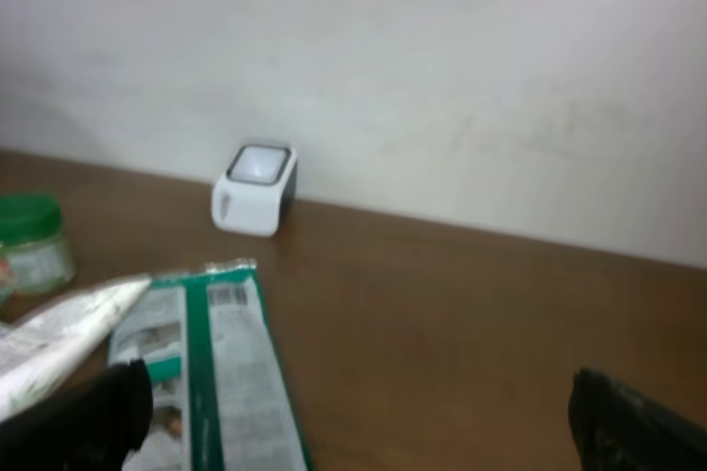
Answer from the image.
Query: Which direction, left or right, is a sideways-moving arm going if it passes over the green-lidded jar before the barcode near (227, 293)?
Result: Right
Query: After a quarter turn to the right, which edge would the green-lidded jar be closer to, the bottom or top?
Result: Top
